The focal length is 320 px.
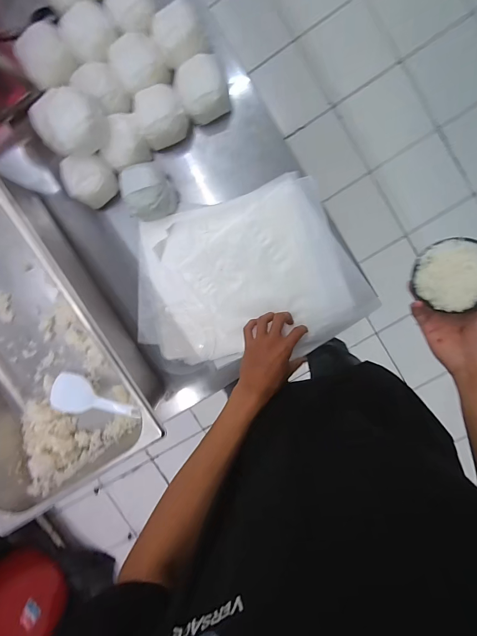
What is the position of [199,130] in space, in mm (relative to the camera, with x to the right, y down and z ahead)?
(-66, -322, 551)

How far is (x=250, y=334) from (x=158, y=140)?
0.35 m

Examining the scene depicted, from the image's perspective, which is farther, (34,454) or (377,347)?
(377,347)

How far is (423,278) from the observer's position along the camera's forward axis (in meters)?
0.42

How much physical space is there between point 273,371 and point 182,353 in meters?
0.18

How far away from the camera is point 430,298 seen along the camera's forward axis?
416 mm

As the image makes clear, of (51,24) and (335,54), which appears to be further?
(335,54)

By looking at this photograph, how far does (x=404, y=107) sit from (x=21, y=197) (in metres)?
1.45

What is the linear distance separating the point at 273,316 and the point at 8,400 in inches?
20.72

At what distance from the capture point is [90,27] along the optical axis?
0.50 meters

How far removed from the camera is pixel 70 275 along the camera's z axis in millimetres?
541

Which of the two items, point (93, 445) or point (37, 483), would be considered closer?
point (37, 483)

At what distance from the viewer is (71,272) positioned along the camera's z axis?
1.781 ft

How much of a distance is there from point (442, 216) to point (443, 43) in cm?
68.6

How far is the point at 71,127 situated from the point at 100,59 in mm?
134

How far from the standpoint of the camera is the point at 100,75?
503mm

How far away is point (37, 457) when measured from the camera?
57.6 cm

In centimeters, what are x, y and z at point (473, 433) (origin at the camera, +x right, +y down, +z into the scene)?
(27.9, 13.6, 38.0)

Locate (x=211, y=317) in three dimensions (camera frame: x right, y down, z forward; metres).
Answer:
(-0.049, 0.000, 0.573)

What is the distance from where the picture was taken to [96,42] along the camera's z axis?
1.655 ft

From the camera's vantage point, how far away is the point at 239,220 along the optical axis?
53.9 centimetres
